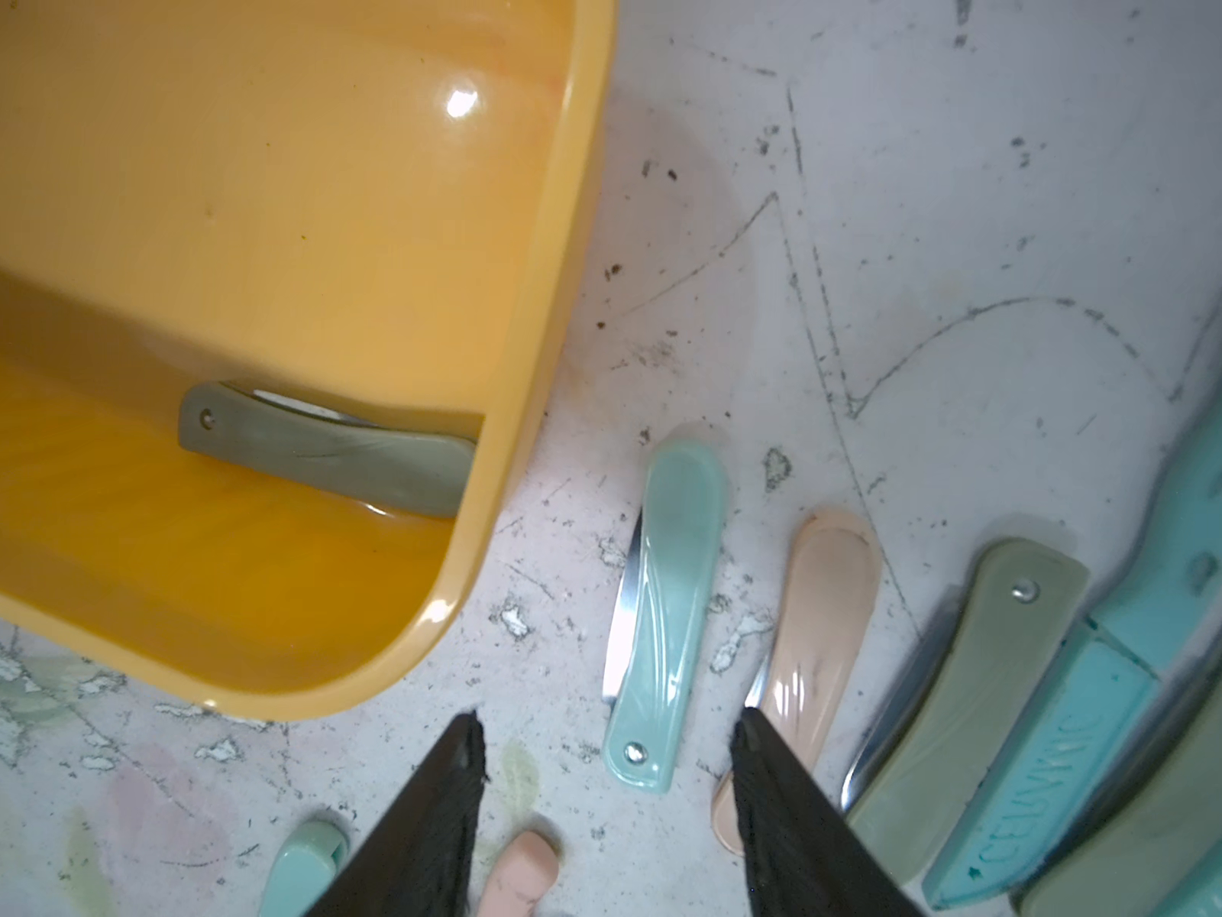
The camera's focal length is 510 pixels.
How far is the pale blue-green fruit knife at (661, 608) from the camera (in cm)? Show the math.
True span: about 9.7 cm
Endpoints: (626, 783), (695, 441)
Apparent span = sqrt((695 - 626)^2 + (783 - 441)^2) = 349 px
Depth = focal length * true span / apparent span = 510 * 9.7 / 349 = 14.2 cm
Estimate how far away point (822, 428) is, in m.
0.136
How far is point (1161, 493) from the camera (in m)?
0.122
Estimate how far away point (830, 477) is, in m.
0.138
